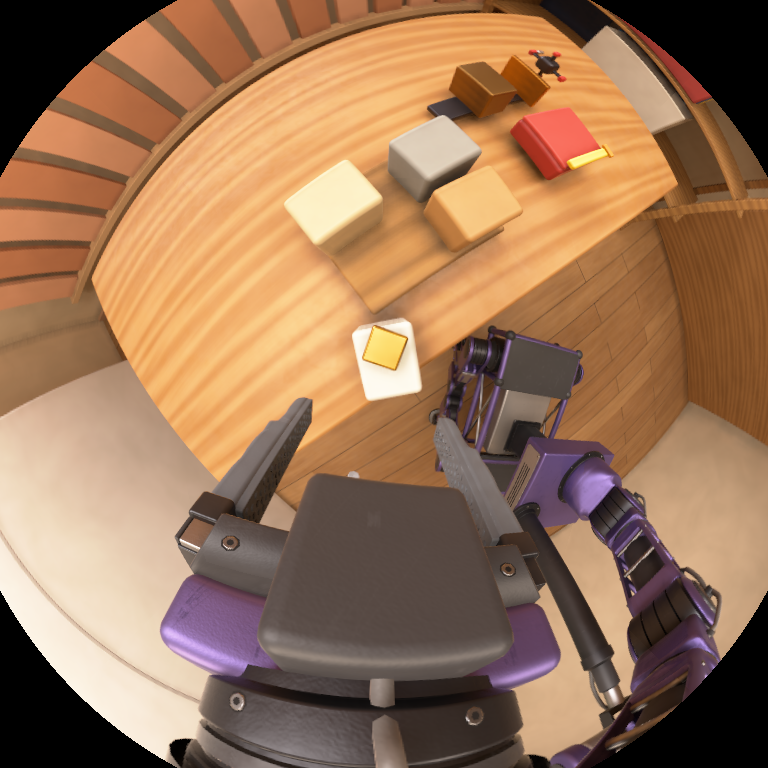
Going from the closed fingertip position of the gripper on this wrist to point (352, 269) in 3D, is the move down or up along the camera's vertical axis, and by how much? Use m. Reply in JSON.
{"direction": "up", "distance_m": 0.191}

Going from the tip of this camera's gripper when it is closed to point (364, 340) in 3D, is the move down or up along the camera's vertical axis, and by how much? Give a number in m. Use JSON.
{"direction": "up", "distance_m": 0.079}

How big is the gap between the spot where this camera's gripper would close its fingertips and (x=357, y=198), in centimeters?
25.2

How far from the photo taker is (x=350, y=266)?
0.357 meters

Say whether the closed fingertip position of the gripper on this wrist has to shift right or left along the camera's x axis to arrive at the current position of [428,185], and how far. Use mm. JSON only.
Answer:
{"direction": "right", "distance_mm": 61}

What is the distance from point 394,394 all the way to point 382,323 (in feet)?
0.332

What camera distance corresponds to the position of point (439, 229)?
12.51 inches

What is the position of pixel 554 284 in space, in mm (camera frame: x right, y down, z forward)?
(909, -531, 1127)

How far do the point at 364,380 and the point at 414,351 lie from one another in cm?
7.7

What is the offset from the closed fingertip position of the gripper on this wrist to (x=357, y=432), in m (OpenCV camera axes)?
(-0.134, 0.233, 1.201)

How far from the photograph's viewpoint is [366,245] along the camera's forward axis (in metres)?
0.348

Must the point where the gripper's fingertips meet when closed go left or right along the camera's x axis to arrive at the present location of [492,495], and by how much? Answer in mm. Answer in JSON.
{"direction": "right", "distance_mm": 50}

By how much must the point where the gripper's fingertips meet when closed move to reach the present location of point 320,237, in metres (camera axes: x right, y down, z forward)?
(-0.067, -0.192, 0.097)

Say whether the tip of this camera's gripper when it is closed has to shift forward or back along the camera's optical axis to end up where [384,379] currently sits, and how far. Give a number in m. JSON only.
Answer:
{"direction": "forward", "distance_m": 0.184}

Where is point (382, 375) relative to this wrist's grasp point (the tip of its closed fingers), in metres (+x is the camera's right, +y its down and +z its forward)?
(0.004, -0.035, 0.182)

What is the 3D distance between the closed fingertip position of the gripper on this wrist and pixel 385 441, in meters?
1.252

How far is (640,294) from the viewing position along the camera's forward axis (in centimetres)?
111.0

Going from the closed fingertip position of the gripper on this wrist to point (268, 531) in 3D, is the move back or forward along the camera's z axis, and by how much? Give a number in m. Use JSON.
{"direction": "back", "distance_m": 0.114}

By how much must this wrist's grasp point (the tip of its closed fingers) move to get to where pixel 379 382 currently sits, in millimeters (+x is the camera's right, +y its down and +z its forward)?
(0, -25, 185)

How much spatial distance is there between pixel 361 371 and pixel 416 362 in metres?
0.074
